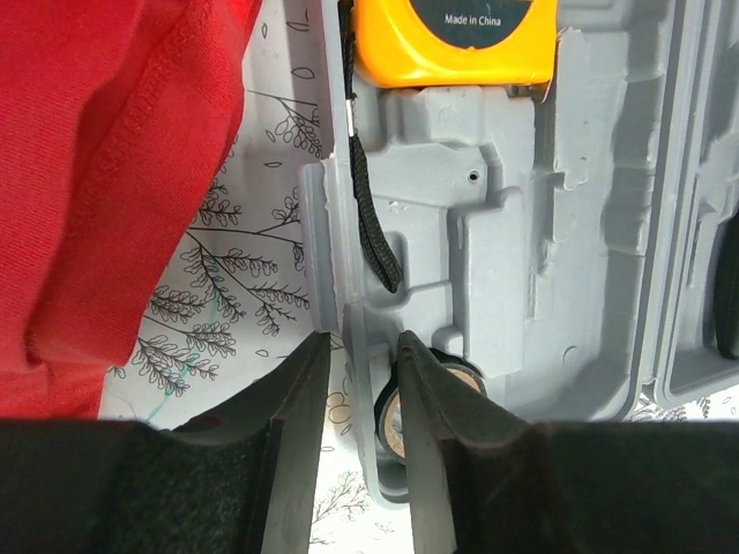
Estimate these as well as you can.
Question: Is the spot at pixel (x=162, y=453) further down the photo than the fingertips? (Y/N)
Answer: Y.

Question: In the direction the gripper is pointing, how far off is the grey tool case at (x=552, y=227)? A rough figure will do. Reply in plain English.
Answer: Approx. 0.03 m.

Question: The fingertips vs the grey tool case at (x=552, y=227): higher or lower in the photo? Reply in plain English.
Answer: In the photo, the fingertips appear lower than the grey tool case at (x=552, y=227).

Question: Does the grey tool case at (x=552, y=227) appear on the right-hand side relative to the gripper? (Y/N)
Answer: Y

